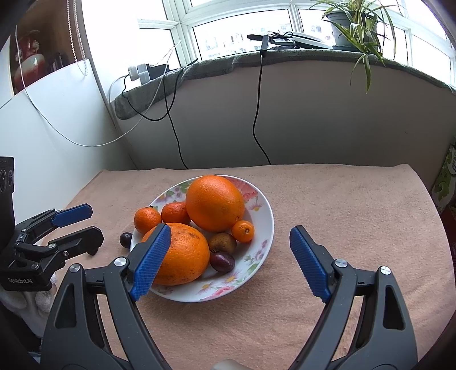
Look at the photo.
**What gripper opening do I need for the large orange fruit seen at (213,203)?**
0.062 m.

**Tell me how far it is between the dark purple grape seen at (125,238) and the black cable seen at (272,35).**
0.556 m.

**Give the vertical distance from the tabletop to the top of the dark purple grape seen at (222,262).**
0.032 m.

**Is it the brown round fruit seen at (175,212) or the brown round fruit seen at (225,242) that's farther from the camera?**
The brown round fruit seen at (175,212).

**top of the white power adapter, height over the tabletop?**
0.257 m.

